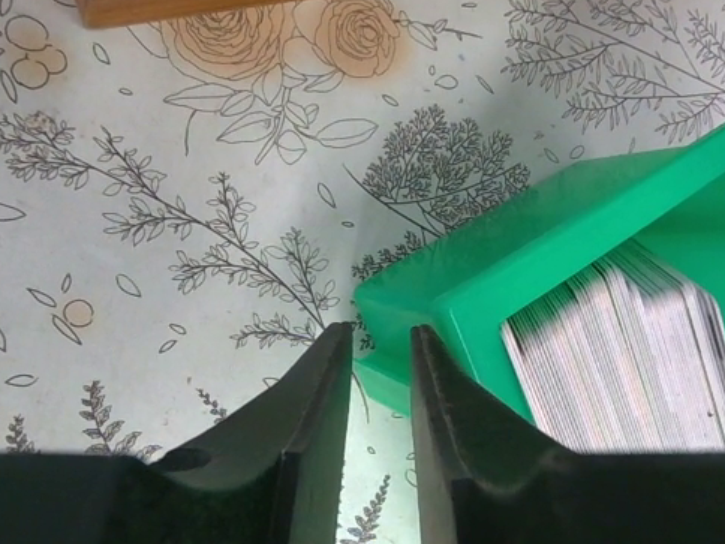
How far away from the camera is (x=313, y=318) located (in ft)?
0.650

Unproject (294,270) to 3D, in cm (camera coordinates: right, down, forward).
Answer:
(-2.0, 0.0, 19.5)

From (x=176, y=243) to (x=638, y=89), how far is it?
18.3 cm

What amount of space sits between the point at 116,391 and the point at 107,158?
6.3 cm

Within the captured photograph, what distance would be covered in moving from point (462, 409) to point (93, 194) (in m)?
0.123

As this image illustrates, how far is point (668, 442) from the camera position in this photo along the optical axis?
0.518ft

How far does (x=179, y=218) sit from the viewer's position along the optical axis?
0.592 ft

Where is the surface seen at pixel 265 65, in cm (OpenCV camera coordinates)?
(-2.8, -6.0, 18.7)

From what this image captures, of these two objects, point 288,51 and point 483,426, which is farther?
point 288,51

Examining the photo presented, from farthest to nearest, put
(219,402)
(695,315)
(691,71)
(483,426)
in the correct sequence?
(691,71)
(219,402)
(695,315)
(483,426)

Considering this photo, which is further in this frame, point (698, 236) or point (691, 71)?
point (691, 71)

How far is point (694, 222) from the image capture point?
19.5 centimetres

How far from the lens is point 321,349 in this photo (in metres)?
0.125

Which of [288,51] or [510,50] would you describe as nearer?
[288,51]

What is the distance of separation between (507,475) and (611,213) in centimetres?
9.2

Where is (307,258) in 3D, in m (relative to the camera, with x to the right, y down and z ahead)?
(-0.016, -0.004, 0.196)

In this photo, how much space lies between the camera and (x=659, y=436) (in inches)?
6.16

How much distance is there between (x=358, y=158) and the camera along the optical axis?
7.89 inches

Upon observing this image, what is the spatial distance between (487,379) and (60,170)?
12.0 centimetres

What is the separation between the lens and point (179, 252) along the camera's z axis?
181 millimetres

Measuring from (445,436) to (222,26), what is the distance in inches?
5.62

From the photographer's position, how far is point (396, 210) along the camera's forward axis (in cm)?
20.7

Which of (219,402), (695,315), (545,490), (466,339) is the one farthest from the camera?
(219,402)
